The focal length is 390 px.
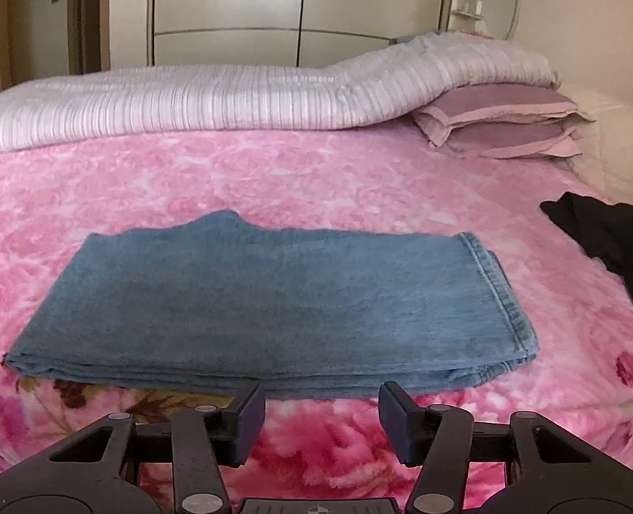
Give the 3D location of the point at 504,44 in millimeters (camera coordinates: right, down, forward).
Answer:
(502, -593, 880)

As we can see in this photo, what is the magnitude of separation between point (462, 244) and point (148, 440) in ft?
1.214

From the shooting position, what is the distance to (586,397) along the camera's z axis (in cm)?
29.1

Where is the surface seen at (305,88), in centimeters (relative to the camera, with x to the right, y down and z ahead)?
(-2.6, -40.9, 90.3)

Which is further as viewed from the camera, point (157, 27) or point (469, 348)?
point (157, 27)

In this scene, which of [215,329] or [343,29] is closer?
[215,329]

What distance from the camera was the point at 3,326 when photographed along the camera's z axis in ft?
1.022

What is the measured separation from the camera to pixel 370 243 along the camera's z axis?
399 millimetres

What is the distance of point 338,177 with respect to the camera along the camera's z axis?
688mm

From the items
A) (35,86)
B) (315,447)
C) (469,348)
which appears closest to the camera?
(315,447)

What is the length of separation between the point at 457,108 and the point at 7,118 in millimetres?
1149

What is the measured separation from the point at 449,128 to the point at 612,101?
1.692 ft

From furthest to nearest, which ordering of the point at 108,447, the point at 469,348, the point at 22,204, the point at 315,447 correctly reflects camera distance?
the point at 22,204
the point at 469,348
the point at 315,447
the point at 108,447

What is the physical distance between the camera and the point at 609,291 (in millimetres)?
443

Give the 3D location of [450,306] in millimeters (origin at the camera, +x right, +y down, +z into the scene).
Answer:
(118, 42, 332)

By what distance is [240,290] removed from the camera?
358 mm

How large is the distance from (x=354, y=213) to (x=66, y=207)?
458mm

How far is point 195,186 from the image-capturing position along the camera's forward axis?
62.7 cm

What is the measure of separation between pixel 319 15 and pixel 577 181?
63.65 inches

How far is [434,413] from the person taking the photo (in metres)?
0.092

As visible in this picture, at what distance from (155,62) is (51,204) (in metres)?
1.699

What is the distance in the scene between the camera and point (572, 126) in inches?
34.04

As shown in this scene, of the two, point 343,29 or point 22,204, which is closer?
point 22,204
